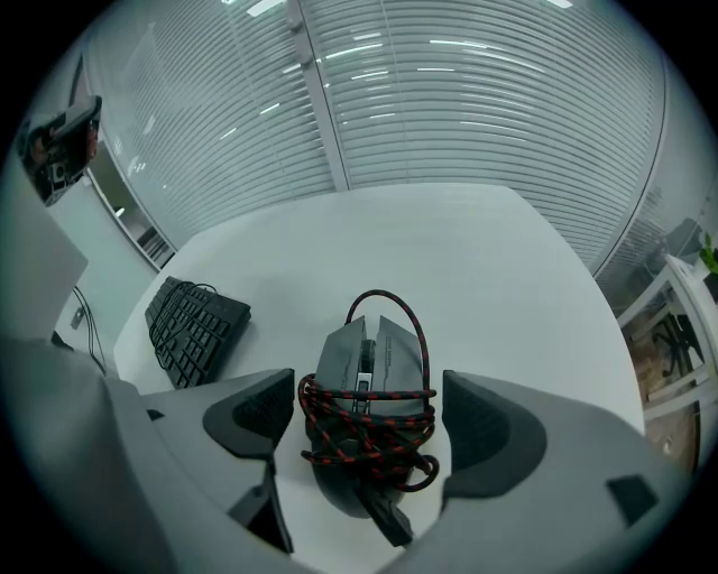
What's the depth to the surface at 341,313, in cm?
About 15.2 centimetres from the camera.
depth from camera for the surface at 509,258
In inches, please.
Depth: 5.9 inches.
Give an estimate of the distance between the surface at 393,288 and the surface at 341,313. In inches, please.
Best guess: 2.1 inches.
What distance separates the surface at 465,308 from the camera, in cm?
Depth: 13.0 centimetres.
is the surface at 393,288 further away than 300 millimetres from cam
no
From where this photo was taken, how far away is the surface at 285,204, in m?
The camera is 0.381 metres from the surface at 285,204.
